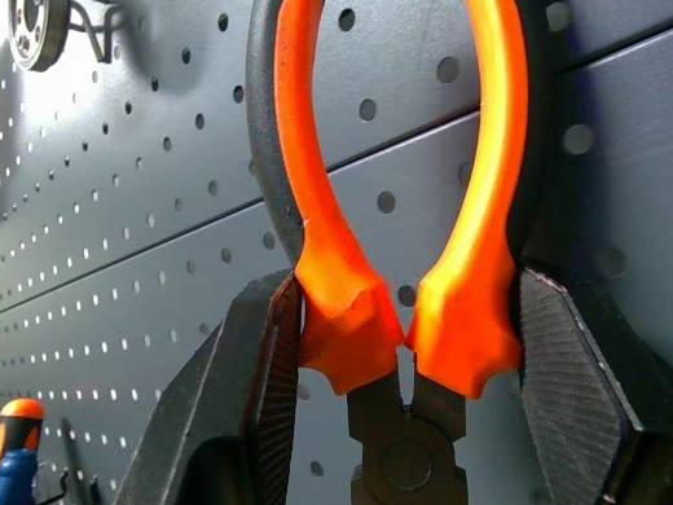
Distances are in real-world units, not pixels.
| dist point column 524, row 26 to point column 403, row 220 | 0.054 m. |
| spatial distance point column 377, row 448 to the orange-and-black pliers seen at column 478, row 228 | 0.041 m. |
| the orange-and-black pliers seen at column 478, row 228 camera distance | 0.084 m. |
